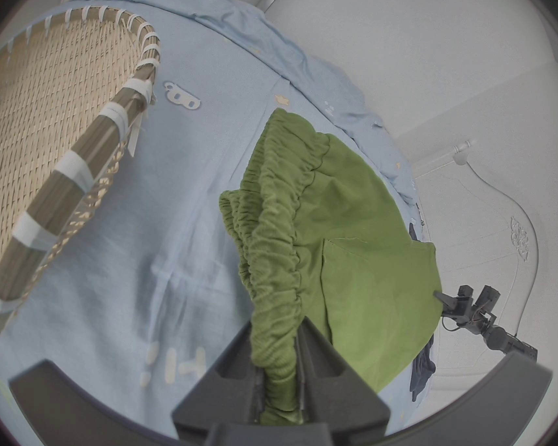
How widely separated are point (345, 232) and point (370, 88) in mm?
1538

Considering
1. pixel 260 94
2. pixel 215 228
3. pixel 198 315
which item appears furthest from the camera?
pixel 260 94

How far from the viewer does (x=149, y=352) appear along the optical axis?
75 millimetres

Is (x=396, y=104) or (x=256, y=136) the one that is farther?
(x=396, y=104)

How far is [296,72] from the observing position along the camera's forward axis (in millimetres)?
330

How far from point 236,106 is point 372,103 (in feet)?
4.931

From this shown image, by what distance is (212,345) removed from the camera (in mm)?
103

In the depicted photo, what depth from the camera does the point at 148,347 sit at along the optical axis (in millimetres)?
76

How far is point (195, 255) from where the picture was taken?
4.65 inches

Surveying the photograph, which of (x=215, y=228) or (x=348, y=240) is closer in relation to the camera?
(x=215, y=228)

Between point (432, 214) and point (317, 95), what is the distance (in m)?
0.994

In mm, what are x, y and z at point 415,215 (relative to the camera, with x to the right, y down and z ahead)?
(728, -41, 747)

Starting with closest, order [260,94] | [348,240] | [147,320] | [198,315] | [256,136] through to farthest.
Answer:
[147,320]
[198,315]
[348,240]
[256,136]
[260,94]

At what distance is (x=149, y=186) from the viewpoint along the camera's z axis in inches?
4.31

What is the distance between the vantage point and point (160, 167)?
0.119 metres

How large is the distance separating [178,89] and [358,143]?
469 millimetres

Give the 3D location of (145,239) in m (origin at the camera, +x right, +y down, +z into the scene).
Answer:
(-0.092, 0.011, 0.098)

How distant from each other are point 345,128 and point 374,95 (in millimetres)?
1173

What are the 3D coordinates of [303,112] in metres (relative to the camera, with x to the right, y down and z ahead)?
(0.049, -0.226, 0.309)

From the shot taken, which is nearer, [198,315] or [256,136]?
[198,315]

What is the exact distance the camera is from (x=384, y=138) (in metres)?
0.541

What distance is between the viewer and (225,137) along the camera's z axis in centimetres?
17.0

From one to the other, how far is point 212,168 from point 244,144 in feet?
0.187
